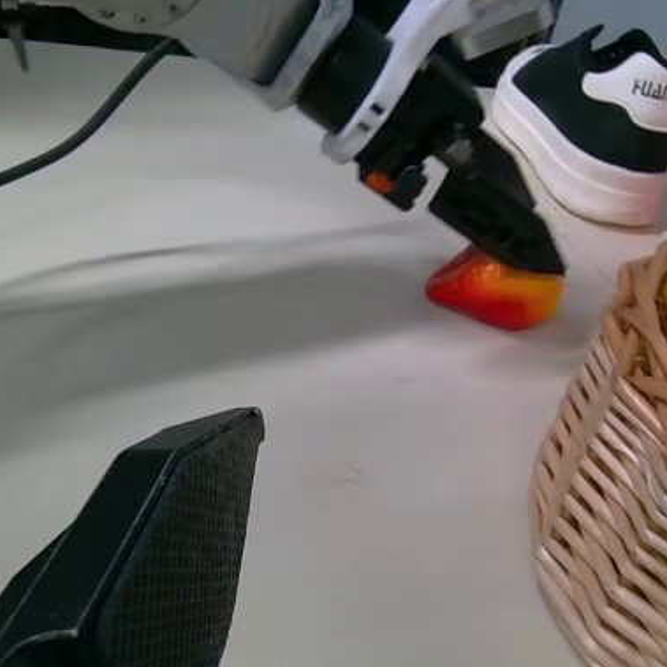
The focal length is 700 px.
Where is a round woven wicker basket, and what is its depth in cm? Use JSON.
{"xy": [657, 571], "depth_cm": 19.3}
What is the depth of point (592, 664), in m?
0.220
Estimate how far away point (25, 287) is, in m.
0.305
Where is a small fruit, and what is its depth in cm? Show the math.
Location: (476, 285)
Opposite edges: (439, 271), (555, 310)
Apparent span = sqrt((555 - 439)^2 + (310 - 271)^2) = 122 px
Real span ≈ 6.5 cm
Depth = focal length * real span / apparent span = 700 * 6.5 / 122 = 37.3 cm
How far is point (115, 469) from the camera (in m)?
0.074
